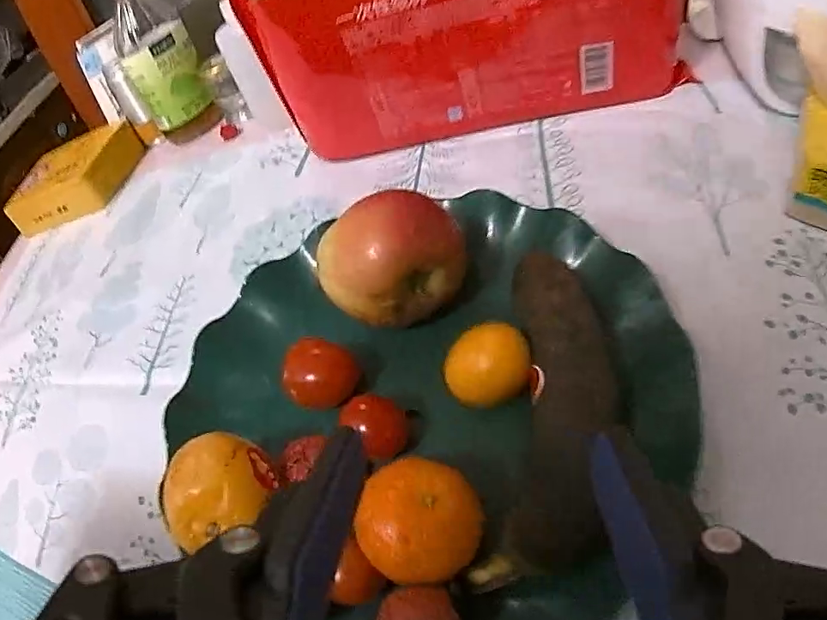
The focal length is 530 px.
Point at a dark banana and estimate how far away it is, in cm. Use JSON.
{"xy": [565, 381], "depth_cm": 19.1}
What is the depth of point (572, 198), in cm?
30.3
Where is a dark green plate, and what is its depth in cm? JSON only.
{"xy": [237, 388], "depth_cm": 24.6}
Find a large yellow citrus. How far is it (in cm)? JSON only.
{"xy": [210, 501], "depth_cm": 16.5}
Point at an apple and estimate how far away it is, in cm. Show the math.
Position in the image: (391, 255)
Edge pixels: (343, 310), (445, 208)
Apparent size = √((445 - 343)² + (310 - 208)²) = 144 px
Real size ≈ 6.4 cm
Depth = focal length × real size / apparent size = 530 × 6.4 / 144 = 23.6 cm
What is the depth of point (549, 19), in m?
0.287
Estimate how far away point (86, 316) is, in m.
0.333
